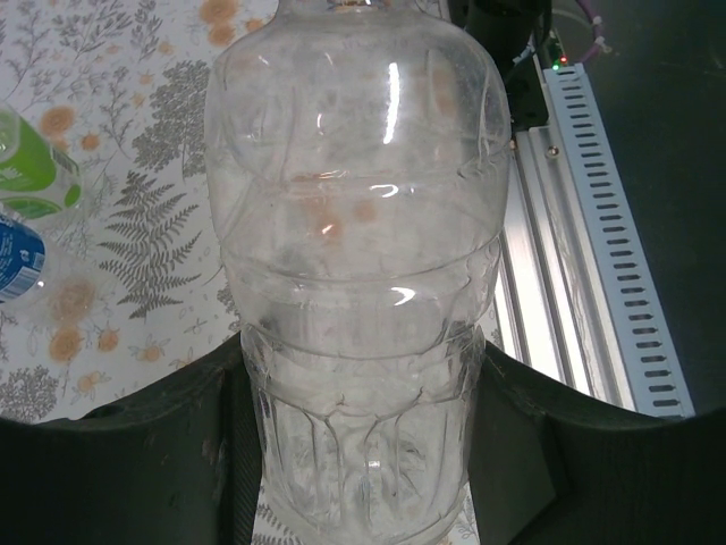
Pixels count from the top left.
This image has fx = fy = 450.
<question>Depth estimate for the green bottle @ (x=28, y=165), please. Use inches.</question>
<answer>14</answer>
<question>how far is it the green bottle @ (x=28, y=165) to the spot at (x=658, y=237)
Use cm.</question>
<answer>52</answer>
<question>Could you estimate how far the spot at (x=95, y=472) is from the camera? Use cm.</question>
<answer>5</answer>
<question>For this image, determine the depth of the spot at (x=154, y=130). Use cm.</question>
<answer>46</answer>
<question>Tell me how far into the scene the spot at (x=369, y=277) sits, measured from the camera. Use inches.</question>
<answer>3</answer>
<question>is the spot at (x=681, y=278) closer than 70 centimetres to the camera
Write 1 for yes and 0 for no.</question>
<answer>1</answer>
